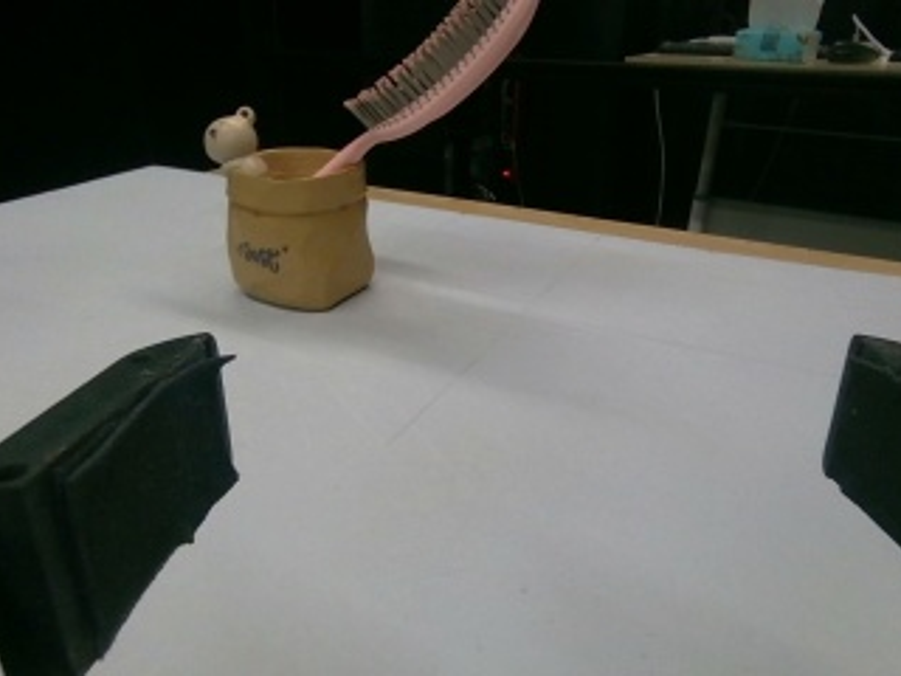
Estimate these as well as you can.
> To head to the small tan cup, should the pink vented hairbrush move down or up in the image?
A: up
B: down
B
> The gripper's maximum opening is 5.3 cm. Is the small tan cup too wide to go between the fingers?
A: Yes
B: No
A
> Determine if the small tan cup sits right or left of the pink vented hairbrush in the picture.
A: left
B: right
A
